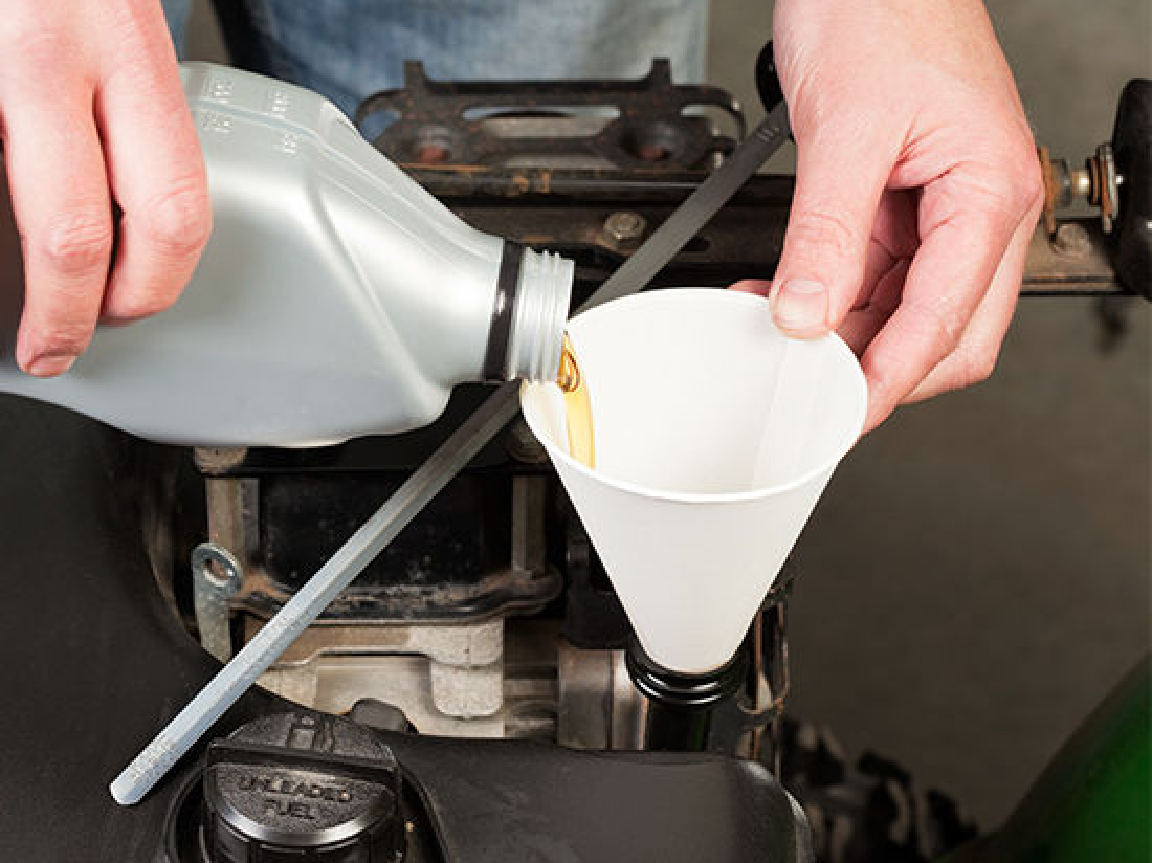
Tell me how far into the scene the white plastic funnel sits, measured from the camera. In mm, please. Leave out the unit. 774
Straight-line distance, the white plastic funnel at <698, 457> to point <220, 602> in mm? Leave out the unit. 156
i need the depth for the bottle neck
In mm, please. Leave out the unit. 701
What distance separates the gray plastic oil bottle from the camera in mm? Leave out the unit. 700
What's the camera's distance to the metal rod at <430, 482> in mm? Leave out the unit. 756
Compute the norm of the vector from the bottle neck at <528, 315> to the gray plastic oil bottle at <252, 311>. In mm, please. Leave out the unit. 75
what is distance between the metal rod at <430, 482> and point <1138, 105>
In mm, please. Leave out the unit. 273
